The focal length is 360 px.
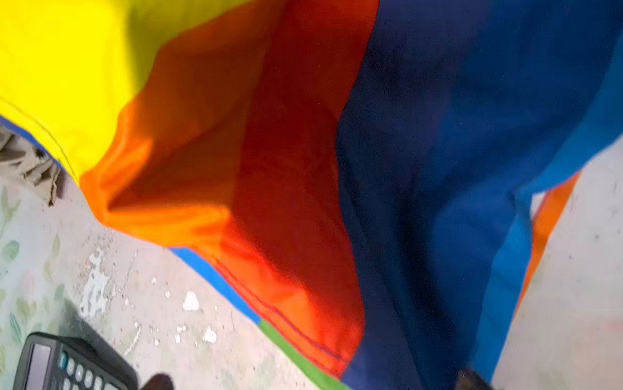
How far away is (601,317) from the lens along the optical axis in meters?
0.199

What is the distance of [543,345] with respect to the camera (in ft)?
0.693

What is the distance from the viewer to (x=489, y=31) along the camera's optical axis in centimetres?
21.1

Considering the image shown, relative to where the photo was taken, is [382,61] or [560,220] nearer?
[560,220]

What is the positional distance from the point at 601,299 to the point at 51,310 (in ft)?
1.796

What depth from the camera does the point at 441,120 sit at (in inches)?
8.78

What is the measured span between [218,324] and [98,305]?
17.5 cm

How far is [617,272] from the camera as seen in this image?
19.7 centimetres

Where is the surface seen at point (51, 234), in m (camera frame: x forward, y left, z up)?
(0.452, 0.331, -0.046)

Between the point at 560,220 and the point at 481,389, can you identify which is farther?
the point at 560,220

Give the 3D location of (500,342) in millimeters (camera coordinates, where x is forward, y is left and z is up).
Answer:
(219, -112, -82)

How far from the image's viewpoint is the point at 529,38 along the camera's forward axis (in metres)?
0.205

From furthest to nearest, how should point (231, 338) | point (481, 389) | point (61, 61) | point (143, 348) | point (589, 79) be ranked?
point (143, 348)
point (231, 338)
point (589, 79)
point (61, 61)
point (481, 389)

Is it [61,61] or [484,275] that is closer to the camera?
[61,61]

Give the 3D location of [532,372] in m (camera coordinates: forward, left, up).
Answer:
(0.213, -0.127, -0.095)

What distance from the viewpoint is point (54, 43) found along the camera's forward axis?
12.3cm

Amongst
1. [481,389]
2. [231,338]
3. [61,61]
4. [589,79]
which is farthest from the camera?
[231,338]

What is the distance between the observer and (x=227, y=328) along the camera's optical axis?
316 mm

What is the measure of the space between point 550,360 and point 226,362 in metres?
0.238

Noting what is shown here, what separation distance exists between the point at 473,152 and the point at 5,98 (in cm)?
23.3

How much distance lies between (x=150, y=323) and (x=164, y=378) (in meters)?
0.308

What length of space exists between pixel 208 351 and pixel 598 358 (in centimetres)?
28.2

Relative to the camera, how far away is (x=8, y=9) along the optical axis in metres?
0.122
